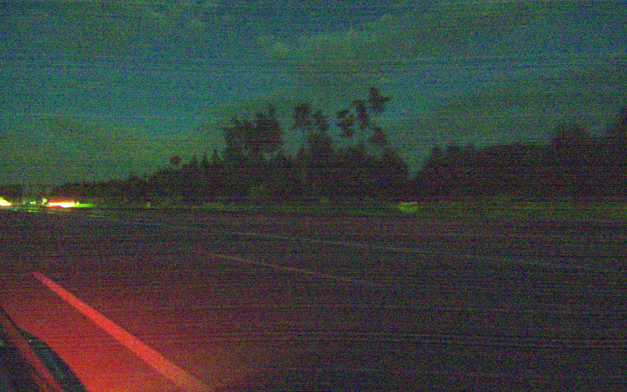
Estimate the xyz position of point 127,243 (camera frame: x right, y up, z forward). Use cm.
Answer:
(-635, -167, 1145)

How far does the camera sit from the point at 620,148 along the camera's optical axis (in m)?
38.7

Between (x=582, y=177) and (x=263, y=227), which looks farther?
(x=582, y=177)

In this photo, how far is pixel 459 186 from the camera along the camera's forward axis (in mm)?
51547

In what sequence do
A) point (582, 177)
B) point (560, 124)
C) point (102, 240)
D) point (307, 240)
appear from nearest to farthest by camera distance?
point (307, 240)
point (102, 240)
point (582, 177)
point (560, 124)

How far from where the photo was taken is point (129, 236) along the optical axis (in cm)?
1419

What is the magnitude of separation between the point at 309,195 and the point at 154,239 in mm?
57735

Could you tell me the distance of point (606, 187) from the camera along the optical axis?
40.3m

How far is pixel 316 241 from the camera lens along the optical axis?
11132 mm

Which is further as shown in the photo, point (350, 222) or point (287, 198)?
point (287, 198)

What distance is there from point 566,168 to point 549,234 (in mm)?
49126

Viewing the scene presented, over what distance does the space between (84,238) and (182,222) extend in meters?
6.16

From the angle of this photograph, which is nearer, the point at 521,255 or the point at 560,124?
the point at 521,255

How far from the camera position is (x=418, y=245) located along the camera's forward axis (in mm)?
9566

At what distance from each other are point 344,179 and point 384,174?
31.2 feet

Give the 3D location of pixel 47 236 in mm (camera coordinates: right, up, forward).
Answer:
(-11788, -1811, 14691)

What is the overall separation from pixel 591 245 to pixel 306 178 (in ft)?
234

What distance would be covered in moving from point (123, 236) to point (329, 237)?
911 centimetres

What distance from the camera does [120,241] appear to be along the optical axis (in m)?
12.2

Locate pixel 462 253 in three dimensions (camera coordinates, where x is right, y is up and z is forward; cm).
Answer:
(394, -145, 836)

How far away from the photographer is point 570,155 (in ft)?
151

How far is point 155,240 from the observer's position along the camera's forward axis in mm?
12240

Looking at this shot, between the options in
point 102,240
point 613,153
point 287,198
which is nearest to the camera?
point 102,240
